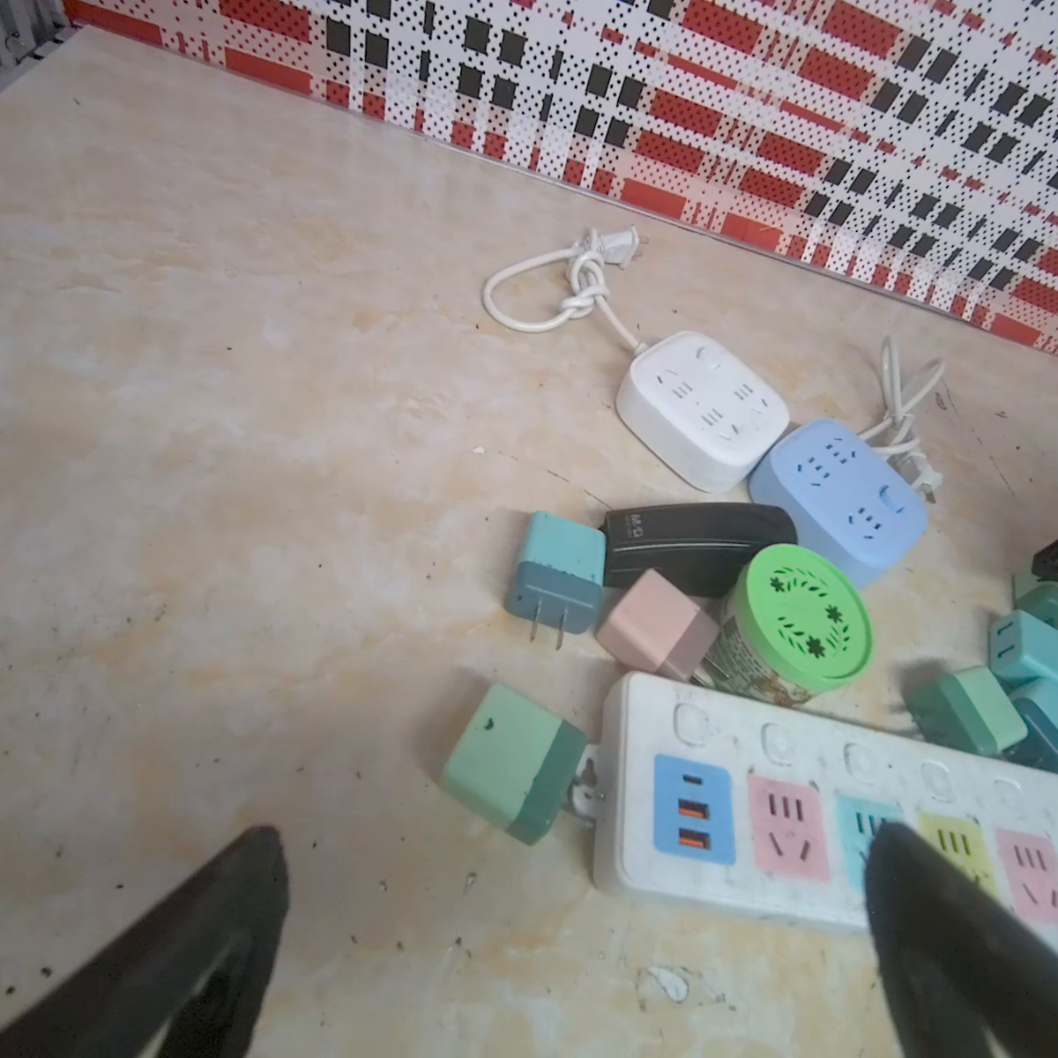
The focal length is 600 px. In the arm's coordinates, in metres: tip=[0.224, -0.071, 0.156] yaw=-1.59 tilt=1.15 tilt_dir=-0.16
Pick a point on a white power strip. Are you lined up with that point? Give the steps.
White power strip: at (748, 795)
Where the gripper would land if lowered straight down: (442, 955)
Offset right in the image ≈ 0.114 m
Offset up in the image ≈ 0.050 m
Image right, in the arm's axes = (cos(yaw), sin(yaw)) = (cos(-1.59), sin(-1.59)) = (-0.019, -1.000)
Image up, in the arm's axes = (-sin(yaw), cos(yaw)) = (1.000, -0.019)
Move = offset right × image right + offset up × image up = 0.114 × (-0.019, -1.000) + 0.050 × (1.000, -0.019) = (0.048, -0.115) m
Goal = tip + move = (0.224, -0.071) + (0.048, -0.115) = (0.272, -0.186) m
Distance to move = √(0.048² + (-0.115)²) = 0.125 m
Lined up (within 0.02 m)? 0.125 ≥ 0.02, so no
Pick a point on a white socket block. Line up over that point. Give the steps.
White socket block: at (695, 402)
Where the gripper would land if lowered straight down: (442, 955)
Offset right in the image ≈ 0.120 m
Offset up in the image ≈ 0.270 m
Image right, in the arm's axes = (cos(yaw), sin(yaw)) = (cos(-1.59), sin(-1.59)) = (-0.019, -1.000)
Image up, in the arm's axes = (-sin(yaw), cos(yaw)) = (1.000, -0.019)
Move = offset right × image right + offset up × image up = 0.120 × (-0.019, -1.000) + 0.270 × (1.000, -0.019) = (0.268, -0.125) m
Goal = tip + move = (0.224, -0.071) + (0.268, -0.125) = (0.492, -0.196) m
Distance to move = √(0.268² + (-0.125)²) = 0.296 m
Lined up before the move (within 0.02 m)? 0.296 ≥ 0.02, so no
